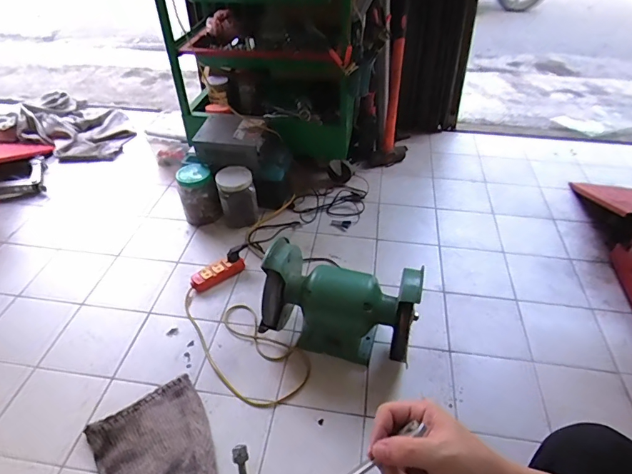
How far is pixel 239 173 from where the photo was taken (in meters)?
1.325

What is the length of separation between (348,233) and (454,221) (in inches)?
14.31

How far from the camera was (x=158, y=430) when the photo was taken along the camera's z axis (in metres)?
0.897

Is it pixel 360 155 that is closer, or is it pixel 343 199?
pixel 343 199

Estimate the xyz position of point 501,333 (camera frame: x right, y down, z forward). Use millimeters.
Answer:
(489, 253, 1119)

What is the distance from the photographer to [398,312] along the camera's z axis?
0.922 metres

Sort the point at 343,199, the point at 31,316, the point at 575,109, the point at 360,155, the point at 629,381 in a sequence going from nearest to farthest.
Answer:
the point at 629,381 → the point at 31,316 → the point at 343,199 → the point at 360,155 → the point at 575,109

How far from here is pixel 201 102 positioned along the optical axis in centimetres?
158.8

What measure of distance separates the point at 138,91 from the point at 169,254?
4.549 ft

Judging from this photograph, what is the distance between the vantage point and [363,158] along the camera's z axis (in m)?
1.768

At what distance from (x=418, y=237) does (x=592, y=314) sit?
0.522 m

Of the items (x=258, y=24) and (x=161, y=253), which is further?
(x=258, y=24)

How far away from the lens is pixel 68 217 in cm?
154.2

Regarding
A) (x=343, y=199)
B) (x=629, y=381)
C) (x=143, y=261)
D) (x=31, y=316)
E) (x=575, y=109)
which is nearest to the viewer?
(x=629, y=381)

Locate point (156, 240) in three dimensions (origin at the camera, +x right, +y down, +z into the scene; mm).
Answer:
(-519, 13, 1386)

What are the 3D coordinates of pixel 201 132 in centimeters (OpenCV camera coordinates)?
(-36.5, -33.5, 136.0)

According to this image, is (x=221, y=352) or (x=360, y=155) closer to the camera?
(x=221, y=352)

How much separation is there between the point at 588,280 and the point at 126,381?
4.293 ft

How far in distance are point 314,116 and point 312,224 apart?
360 millimetres

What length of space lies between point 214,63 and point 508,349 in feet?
4.673

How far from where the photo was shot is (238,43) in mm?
1490

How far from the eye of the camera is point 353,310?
0.940 meters

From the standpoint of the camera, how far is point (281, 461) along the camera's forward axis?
848 mm
